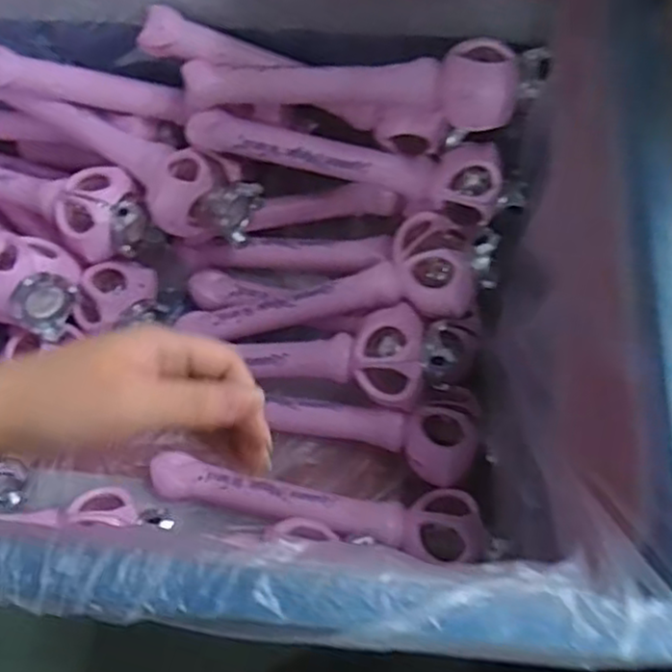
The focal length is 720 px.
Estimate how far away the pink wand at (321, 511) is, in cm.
71.5
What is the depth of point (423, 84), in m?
0.696
